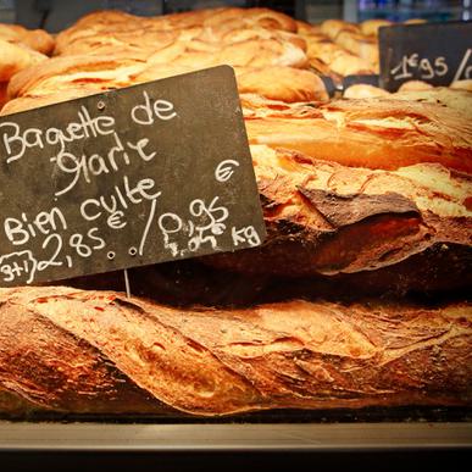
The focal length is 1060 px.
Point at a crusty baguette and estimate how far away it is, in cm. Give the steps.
Location: (135, 73)
Opposite edges: (9, 83), (321, 81)
Apparent size = sqrt((321 - 9)**2 + (83 - 81)**2) = 312 px
True size ~ 28.0 cm
Depth = focal length * true size / apparent size = 1060 * 28.0 / 312 = 95.1 cm
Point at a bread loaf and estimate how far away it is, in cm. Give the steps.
Location: (167, 26)
Opposite edges: (57, 35), (292, 18)
Apparent size = sqrt((292 - 57)**2 + (35 - 18)**2) = 236 px
True size ~ 27.1 cm
Depth = focal length * true size / apparent size = 1060 * 27.1 / 236 = 121.7 cm
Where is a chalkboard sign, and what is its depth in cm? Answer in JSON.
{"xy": [120, 181], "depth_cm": 74.4}
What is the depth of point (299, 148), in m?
0.792
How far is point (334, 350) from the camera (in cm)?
71.9
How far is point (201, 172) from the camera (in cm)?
73.9
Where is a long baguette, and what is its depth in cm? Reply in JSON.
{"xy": [344, 222], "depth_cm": 73.9}
